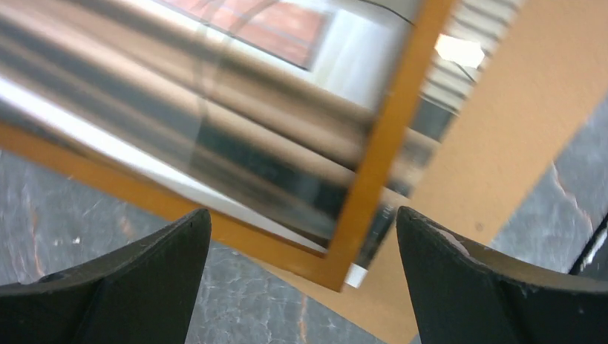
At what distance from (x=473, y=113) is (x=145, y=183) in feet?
0.855

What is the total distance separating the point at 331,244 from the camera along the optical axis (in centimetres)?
23.8

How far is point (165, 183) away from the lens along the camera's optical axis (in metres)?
0.268

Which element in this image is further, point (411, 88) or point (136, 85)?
point (136, 85)

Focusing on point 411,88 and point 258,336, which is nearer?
point 411,88

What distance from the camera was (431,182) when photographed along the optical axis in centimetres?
22.9

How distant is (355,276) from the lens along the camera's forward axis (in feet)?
0.825

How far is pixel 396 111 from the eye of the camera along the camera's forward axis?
21.3cm

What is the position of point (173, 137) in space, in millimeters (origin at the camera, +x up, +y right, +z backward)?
(28, -106, -260)

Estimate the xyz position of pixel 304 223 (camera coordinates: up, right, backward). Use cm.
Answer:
(-4.0, 0.1, -25.0)

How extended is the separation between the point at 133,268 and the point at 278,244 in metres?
0.166

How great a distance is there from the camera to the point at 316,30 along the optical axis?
0.223 m

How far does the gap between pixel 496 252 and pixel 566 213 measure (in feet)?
0.580

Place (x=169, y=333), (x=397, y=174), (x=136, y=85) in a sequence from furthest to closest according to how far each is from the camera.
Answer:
(x=136, y=85) > (x=397, y=174) > (x=169, y=333)

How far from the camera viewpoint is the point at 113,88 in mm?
263

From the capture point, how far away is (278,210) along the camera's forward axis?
25.2 cm

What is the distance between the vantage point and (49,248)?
1.005 feet

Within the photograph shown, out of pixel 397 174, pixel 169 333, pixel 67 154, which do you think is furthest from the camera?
pixel 67 154

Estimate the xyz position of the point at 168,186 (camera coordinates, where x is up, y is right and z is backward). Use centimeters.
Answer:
(-1.2, -11.3, -26.8)

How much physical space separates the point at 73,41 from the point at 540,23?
345 mm

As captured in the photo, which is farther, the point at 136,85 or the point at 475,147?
the point at 136,85

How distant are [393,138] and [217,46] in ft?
0.476
